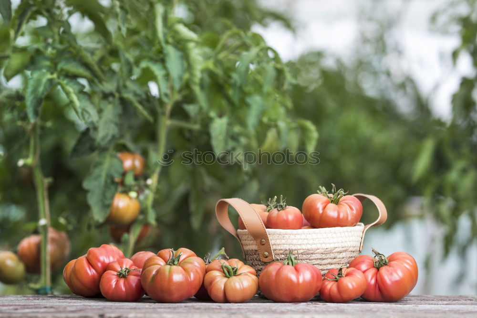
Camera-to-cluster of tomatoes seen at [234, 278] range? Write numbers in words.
ninety-five centimetres
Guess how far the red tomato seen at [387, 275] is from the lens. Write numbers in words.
ninety-eight centimetres
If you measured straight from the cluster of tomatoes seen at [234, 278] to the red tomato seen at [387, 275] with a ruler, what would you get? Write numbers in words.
twenty-one centimetres
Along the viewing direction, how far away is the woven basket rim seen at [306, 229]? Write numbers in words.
one hundred centimetres
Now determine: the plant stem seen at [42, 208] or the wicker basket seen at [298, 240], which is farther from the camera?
the plant stem
